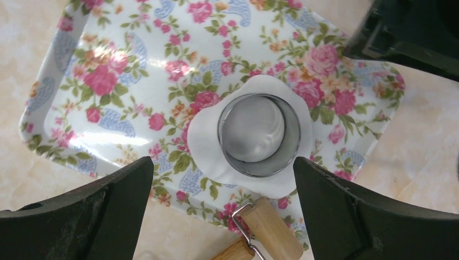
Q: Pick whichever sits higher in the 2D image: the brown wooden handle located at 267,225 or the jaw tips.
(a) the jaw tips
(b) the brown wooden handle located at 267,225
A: a
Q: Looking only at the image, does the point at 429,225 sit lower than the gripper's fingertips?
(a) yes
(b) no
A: a
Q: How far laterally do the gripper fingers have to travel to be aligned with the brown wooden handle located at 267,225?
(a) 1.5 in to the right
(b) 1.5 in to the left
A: a
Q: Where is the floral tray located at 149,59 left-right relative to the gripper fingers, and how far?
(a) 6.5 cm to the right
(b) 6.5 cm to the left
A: b
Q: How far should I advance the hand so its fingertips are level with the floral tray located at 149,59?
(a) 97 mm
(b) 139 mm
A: a
